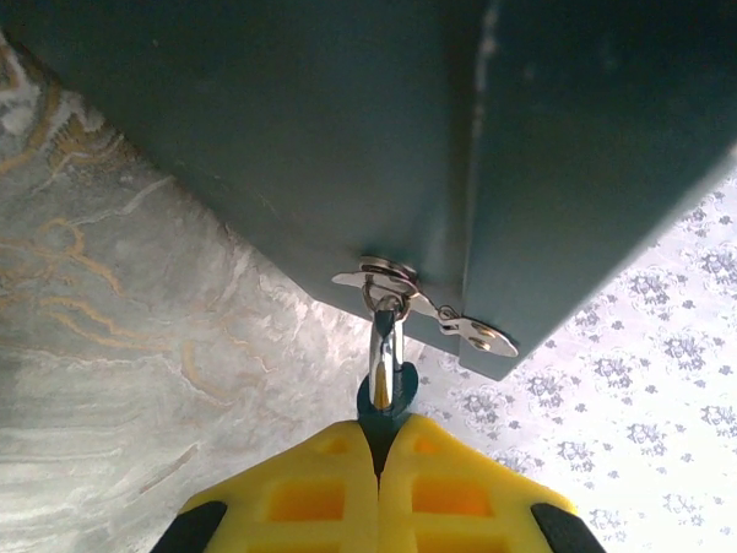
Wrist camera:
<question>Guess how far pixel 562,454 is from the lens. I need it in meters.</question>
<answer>~0.577 meters</answer>
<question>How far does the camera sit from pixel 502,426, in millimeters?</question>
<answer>~595 millimeters</answer>
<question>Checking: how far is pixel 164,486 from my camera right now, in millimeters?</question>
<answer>~163 millimeters</answer>
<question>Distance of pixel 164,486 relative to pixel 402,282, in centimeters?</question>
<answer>~12.4 centimeters</answer>
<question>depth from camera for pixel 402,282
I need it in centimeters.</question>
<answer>~9.6 centimeters</answer>
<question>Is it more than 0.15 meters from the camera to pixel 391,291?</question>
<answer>no</answer>
